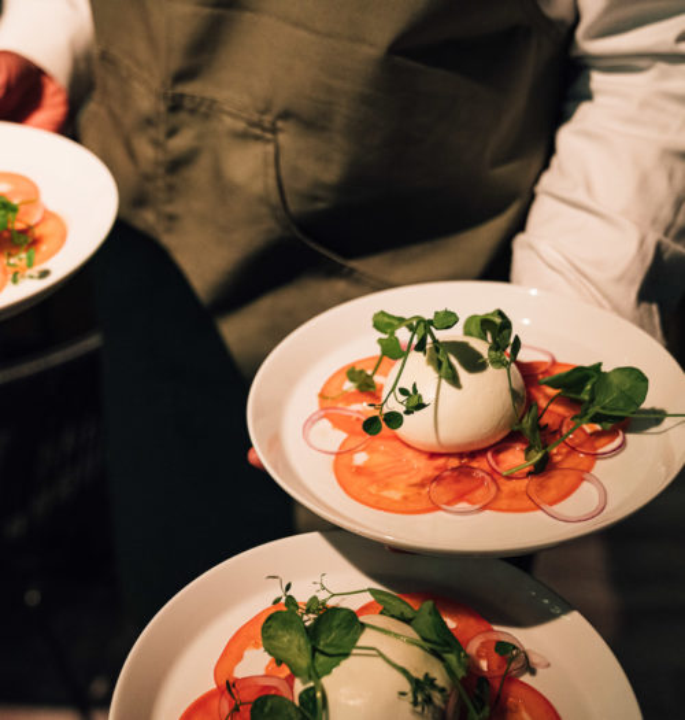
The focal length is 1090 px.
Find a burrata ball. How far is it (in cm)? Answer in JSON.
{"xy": [458, 403], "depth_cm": 60.7}
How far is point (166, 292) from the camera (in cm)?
86.1
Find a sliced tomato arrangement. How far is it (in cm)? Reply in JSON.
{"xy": [281, 678], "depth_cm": 54.3}
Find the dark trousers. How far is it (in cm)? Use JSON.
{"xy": [173, 431], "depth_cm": 91.9}
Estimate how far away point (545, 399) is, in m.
0.643
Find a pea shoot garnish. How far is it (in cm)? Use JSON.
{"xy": [402, 354], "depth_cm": 63.1}
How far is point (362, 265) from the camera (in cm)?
78.5
